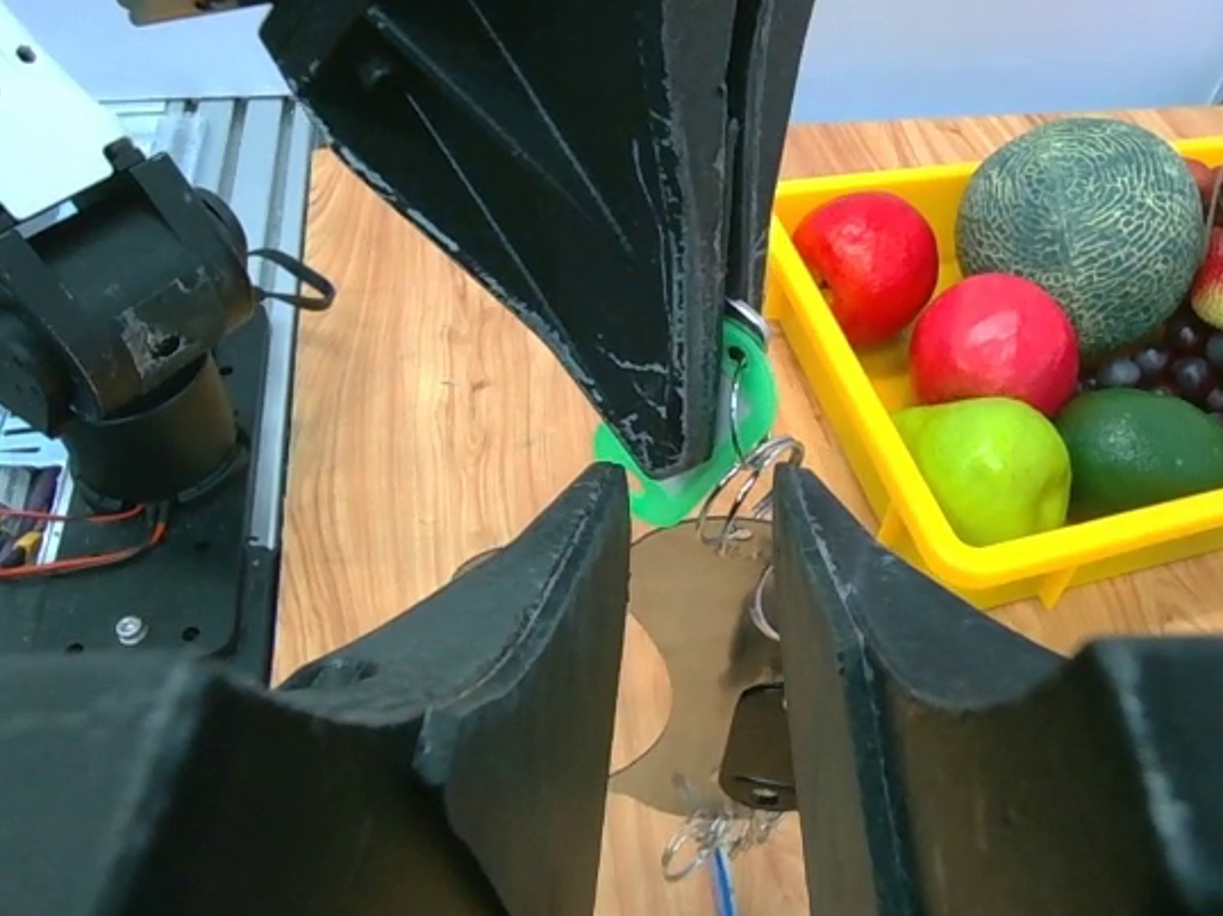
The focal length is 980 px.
camera range to the fruit tray seen at [1119, 544]:
374 mm
width of the melon seen at [1078, 219] in scene:
113 mm
farther target (the melon seen at [1078, 219], the green key tag seen at [662, 498]):
The melon
